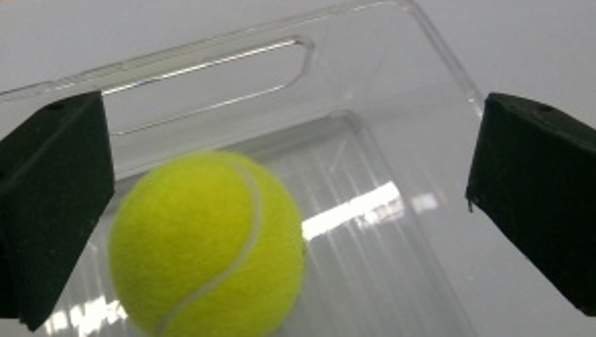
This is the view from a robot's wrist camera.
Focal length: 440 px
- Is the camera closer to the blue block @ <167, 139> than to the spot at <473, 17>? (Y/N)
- The camera can't see the blue block from here.
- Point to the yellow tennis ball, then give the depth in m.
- <207, 252>, 0.121 meters
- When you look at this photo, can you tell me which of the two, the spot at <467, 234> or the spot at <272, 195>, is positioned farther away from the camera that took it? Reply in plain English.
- The more distant is the spot at <467, 234>.
